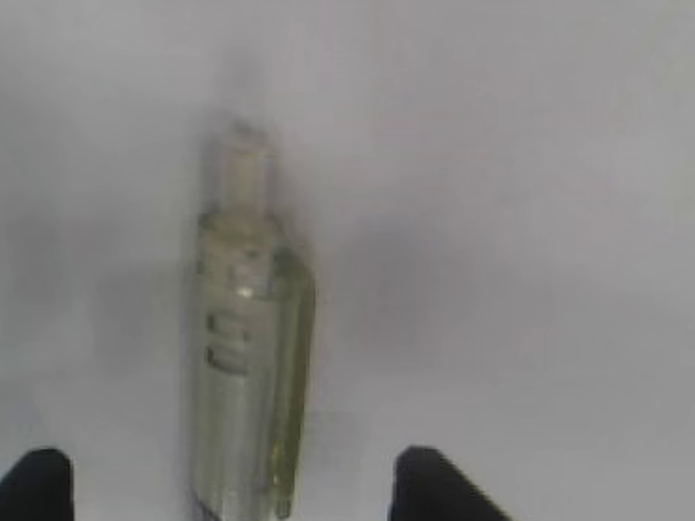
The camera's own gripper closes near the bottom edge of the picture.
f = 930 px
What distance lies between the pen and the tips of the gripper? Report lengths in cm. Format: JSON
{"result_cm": 0.9}
